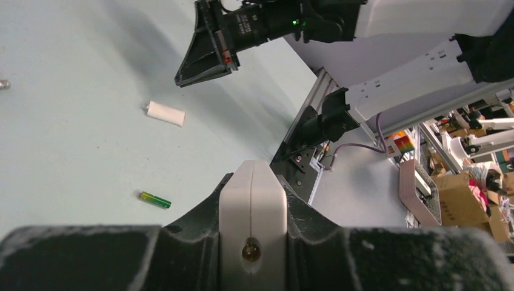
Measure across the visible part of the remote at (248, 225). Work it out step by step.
True size ≈ 1.8 cm
Edge pixels: (219, 225), (287, 225)
Size in pixels = 287 - 219 = 68 px
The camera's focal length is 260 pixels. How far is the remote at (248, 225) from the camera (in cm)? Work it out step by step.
Depth = focal length · true size / size in pixels = 260 · 1.8 / 68 = 6.9 cm
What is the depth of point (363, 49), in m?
0.753
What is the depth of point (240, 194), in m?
0.069
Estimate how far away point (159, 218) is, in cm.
36.9
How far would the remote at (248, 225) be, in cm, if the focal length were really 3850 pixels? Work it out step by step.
Depth = focal length · true size / size in pixels = 3850 · 1.8 / 68 = 101.9 cm
